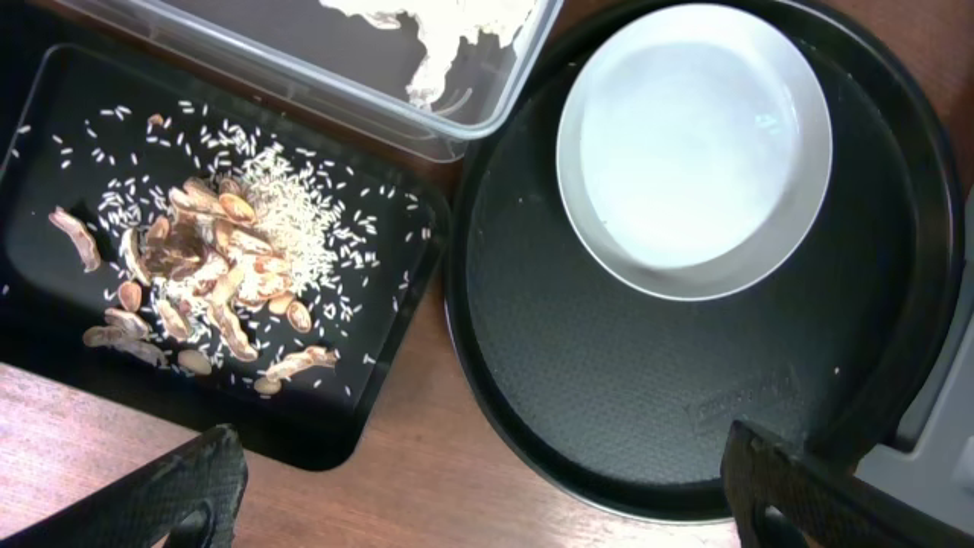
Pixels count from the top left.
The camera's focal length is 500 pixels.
> Which direction and how far sideways to align the fingertips with the shallow black tray @ column 299, row 426, in cm? Reply in plain English.
12.5cm to the left or so.
> how far in front of the tool tip is the shallow black tray @ column 299, row 426, along the approach
(Unit: cm) Reply in plain English.
Estimated 17.5cm.
